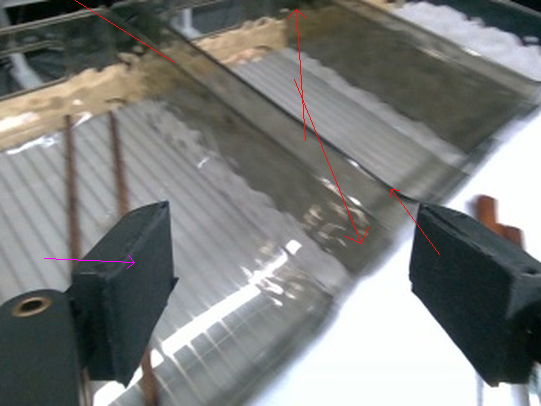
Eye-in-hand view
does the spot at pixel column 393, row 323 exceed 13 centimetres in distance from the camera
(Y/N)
Y
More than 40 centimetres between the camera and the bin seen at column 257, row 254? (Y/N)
N
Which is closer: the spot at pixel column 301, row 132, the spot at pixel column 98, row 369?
the spot at pixel column 98, row 369
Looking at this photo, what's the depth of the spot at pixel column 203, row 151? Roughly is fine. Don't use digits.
twenty-five centimetres
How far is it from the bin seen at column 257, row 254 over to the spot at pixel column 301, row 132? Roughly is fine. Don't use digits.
eight centimetres
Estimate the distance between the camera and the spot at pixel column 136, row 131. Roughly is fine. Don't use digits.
twenty-nine centimetres
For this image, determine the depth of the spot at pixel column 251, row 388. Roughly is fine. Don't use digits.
eighteen centimetres
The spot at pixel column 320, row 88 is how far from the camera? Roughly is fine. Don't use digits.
thirty-six centimetres
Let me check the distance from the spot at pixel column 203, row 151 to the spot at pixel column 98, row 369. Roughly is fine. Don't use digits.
twenty centimetres
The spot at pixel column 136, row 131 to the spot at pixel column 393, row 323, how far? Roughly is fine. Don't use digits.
twenty-three centimetres
